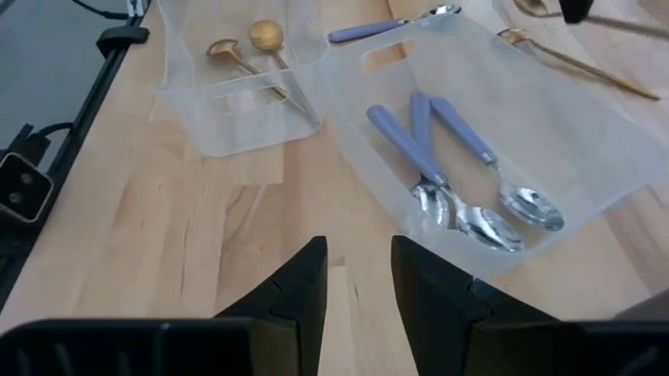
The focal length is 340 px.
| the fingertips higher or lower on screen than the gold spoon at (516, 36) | lower |
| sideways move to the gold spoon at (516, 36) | 21.7 centimetres to the right |
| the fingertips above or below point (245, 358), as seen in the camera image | above |
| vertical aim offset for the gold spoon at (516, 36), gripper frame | 8.9 centimetres up |
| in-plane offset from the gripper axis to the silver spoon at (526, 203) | 14.1 centimetres to the right, then 4.7 centimetres down |
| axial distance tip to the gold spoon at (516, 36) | 36.5 centimetres |
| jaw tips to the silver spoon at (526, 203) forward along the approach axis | 15.0 centimetres |
